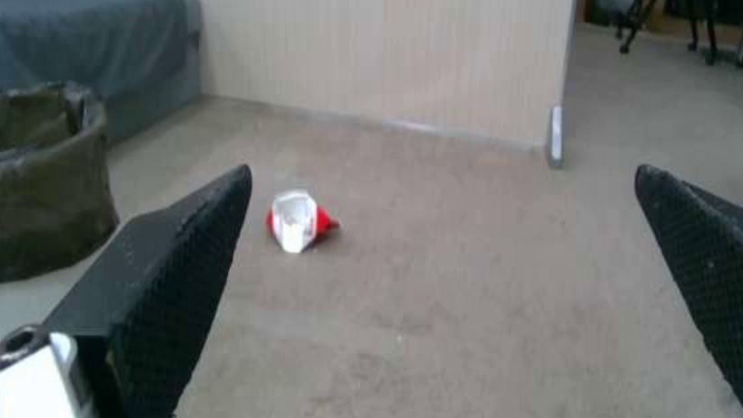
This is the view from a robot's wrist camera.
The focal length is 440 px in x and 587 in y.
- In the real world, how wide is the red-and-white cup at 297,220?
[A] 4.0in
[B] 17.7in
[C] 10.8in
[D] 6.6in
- A
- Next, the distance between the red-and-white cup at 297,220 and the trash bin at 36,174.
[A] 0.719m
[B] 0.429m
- B
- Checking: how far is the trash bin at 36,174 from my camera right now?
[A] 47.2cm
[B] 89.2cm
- A
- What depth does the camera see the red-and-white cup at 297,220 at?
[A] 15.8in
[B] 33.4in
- B
